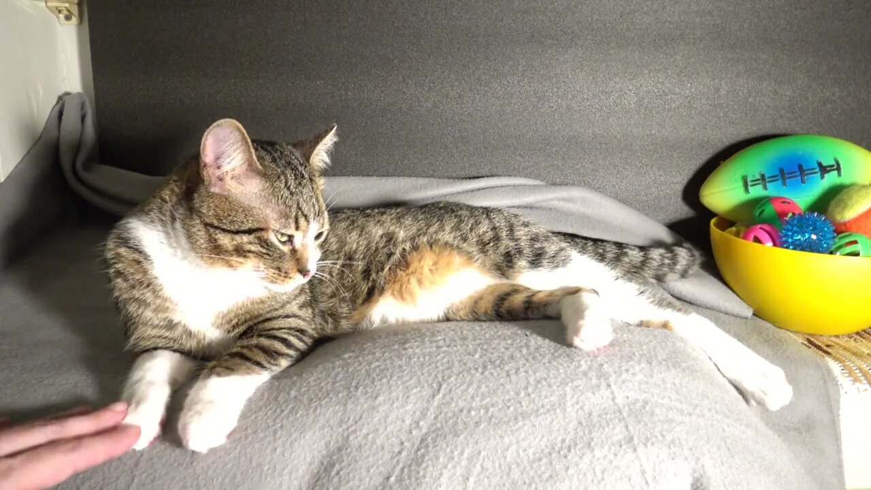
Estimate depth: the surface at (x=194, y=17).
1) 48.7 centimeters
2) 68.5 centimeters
2
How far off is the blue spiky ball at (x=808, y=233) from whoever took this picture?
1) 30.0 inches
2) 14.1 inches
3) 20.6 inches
3
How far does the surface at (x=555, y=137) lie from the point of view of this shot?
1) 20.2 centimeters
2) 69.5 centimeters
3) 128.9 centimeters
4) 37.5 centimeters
2
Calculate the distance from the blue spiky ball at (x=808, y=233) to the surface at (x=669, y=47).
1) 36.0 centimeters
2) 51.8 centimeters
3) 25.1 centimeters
3
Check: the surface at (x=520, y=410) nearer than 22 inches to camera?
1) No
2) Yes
2
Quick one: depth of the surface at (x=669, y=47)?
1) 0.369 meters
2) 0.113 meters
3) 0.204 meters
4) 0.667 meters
4
